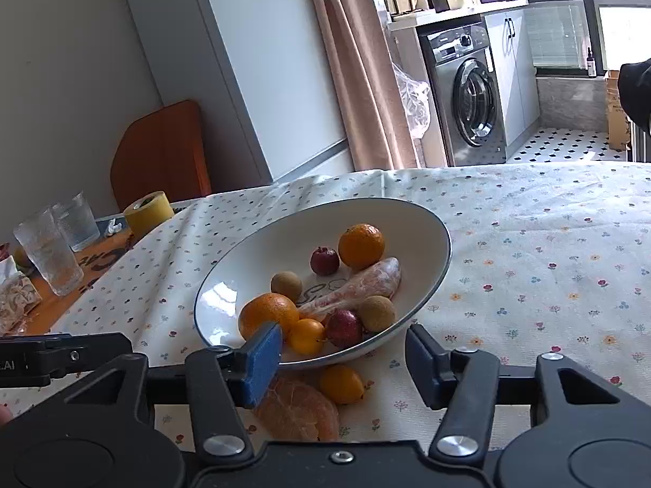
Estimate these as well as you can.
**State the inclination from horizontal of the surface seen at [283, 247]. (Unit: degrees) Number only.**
39

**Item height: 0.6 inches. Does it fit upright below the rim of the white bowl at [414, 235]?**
yes

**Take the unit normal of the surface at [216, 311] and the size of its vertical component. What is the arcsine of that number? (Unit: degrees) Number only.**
47

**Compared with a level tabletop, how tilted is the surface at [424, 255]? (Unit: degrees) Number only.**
36

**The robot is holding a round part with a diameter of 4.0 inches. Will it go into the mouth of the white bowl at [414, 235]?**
yes

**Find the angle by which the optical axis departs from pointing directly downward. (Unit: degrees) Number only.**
61

